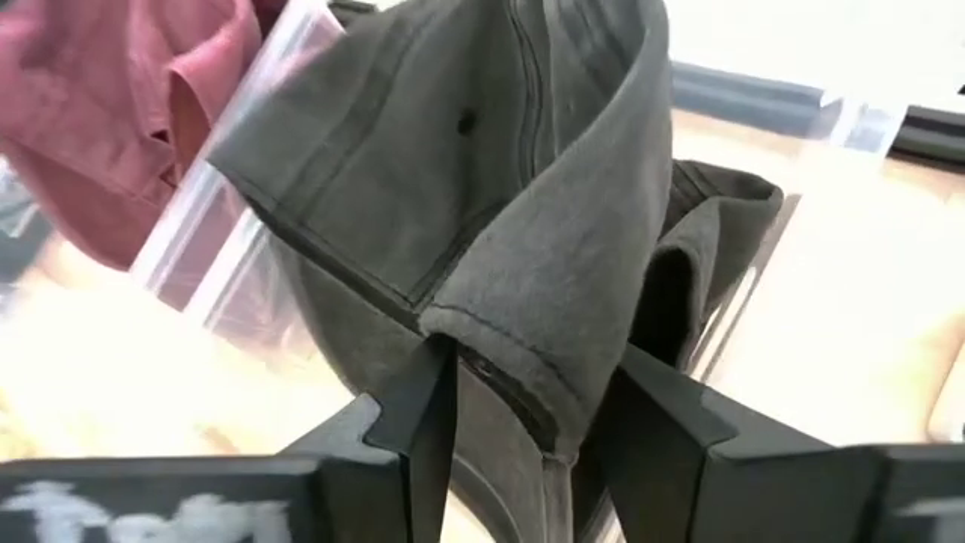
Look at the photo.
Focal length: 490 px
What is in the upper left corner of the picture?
It is a reddish-pink fabric item.
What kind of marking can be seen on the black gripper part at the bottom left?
There are whitish, blurry smudge-like marks on it.
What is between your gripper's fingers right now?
A dark grey fabric cap is between the fingers.
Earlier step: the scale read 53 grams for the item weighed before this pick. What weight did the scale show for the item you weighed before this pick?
53 grams
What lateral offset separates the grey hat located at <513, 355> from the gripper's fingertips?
Measured sideways from the fingers, the position of the grey hat located at <513, 355> is 5 millimeters left.
